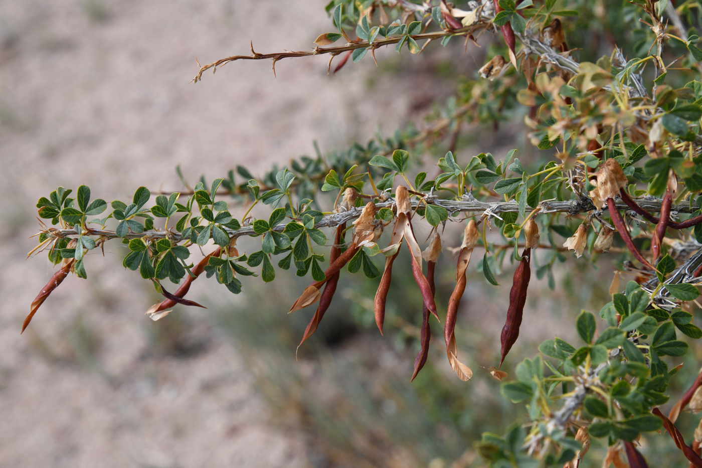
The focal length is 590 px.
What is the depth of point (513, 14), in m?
0.165
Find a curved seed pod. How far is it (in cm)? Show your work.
Location: (456, 299)
Opposite edges: (459, 378), (470, 220)
Span in pixels = sqrt((470 - 459)^2 + (378 - 220)^2) = 158 px
Real span ≈ 4.1 cm
Distance = focal length * real span / span in pixels = 590 * 4.1 / 158 = 15.3 cm
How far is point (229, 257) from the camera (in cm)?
16.0
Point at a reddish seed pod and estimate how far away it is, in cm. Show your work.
Location: (327, 288)
Opposite edges: (298, 347), (345, 224)
Span in pixels = sqrt((345 - 298)^2 + (347 - 224)^2) = 132 px
Real span ≈ 3.4 cm
Distance = focal length * real span / span in pixels = 590 * 3.4 / 132 = 15.2 cm
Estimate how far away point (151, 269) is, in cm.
15.5
